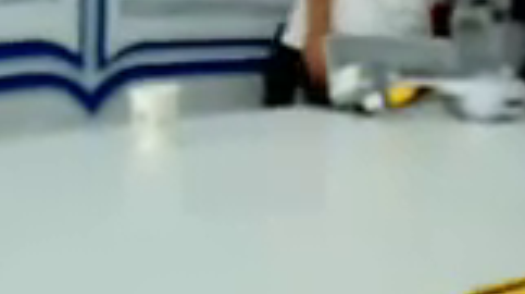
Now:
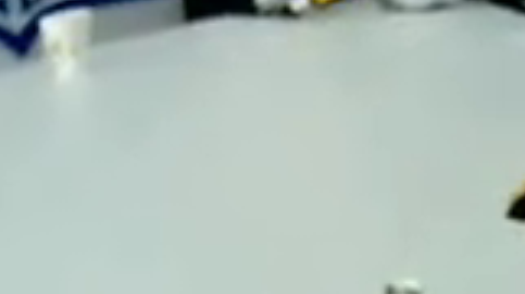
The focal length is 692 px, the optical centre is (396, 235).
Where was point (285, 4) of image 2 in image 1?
[359, 102]
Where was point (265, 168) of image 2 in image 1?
[344, 261]
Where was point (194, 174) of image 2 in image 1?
[277, 259]
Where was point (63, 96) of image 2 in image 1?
[151, 164]
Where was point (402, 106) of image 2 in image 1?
[469, 216]
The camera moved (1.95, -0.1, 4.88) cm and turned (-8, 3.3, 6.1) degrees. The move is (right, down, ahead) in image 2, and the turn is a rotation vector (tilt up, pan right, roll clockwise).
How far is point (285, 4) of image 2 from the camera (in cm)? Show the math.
Same point in image 1: (359, 102)
Lens distortion: too large to triangulate
Depth by eye ≈ 118.6 cm
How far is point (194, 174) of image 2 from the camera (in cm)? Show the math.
Same point in image 1: (277, 259)
Lens distortion: too large to triangulate
Depth by eye ≈ 47.4 cm
